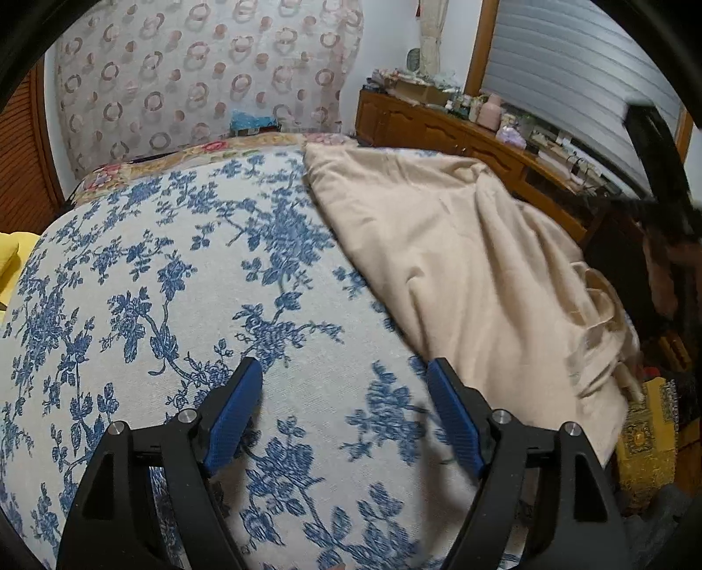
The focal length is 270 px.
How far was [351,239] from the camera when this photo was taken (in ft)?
0.642

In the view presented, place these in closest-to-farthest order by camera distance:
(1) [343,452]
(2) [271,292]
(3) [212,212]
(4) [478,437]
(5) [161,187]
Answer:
(4) [478,437] < (1) [343,452] < (2) [271,292] < (3) [212,212] < (5) [161,187]

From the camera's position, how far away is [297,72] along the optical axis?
1414 mm

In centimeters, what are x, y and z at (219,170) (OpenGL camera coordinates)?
(-14.6, 14.5, -26.9)

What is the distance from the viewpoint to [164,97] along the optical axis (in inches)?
43.93

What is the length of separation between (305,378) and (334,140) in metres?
1.385

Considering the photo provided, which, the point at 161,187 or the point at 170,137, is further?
the point at 170,137

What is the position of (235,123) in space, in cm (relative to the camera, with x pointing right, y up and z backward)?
(-74.6, 116.5, -147.3)

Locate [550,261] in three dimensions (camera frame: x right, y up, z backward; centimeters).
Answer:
(17.3, 2.8, -17.8)

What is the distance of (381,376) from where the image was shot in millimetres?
135

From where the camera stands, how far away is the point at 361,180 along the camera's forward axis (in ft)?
0.788

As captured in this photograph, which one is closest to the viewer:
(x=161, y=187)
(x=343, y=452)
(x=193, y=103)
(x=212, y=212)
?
(x=343, y=452)

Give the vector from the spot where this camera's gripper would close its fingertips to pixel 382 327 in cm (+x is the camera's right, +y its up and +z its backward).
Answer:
(2.2, 1.6, -2.6)

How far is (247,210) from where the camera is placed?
216mm

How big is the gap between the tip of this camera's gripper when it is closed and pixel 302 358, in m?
0.022

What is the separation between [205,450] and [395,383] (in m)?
0.097

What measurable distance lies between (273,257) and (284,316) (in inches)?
2.00

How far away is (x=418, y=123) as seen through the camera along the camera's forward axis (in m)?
1.395

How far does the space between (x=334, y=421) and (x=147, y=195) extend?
29.0cm

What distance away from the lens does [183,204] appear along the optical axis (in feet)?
0.706

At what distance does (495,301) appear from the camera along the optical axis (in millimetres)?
163

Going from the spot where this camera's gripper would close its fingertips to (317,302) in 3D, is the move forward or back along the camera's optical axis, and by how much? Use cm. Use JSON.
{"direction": "forward", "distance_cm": 3.0}

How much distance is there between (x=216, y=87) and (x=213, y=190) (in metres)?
1.800

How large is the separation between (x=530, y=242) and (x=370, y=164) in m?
0.171

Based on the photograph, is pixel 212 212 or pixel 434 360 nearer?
pixel 434 360

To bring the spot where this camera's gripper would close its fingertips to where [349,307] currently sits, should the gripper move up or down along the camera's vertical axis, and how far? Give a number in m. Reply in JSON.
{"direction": "up", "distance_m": 0.027}
